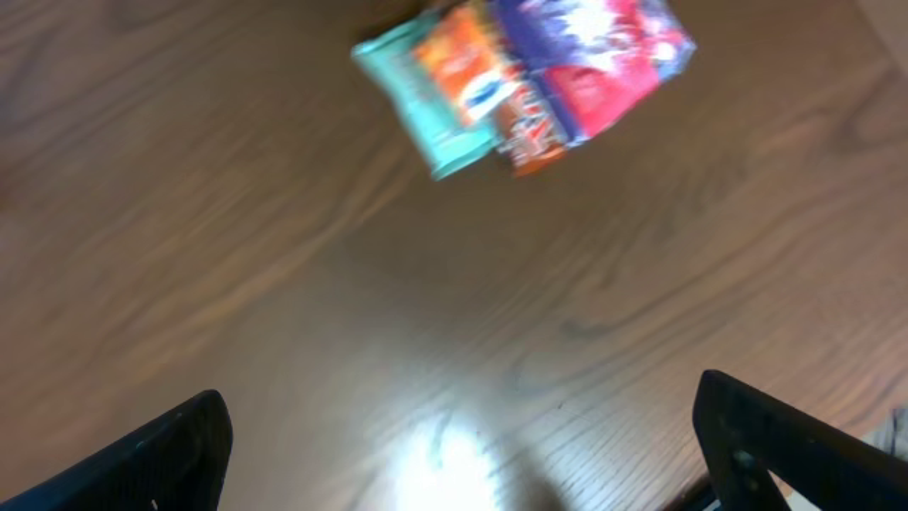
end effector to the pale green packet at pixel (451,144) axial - 320 mm
